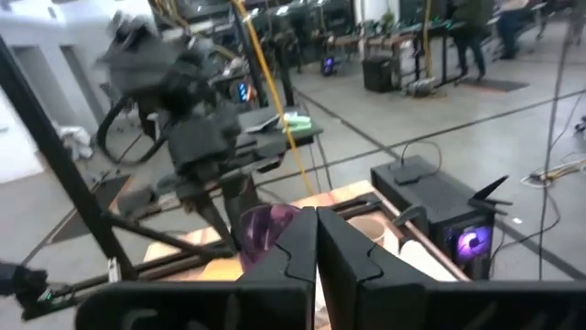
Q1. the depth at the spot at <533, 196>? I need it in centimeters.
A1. That's 211.3 cm.

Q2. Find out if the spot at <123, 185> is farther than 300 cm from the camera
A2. Yes.

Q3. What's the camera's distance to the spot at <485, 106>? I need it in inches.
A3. Depth: 148.7 in.

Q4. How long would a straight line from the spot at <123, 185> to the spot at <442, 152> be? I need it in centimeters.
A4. Around 375.2 cm.

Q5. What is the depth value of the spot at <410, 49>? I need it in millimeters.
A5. It's about 5164 mm away.

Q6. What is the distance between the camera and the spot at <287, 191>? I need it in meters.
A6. That's 2.840 m.

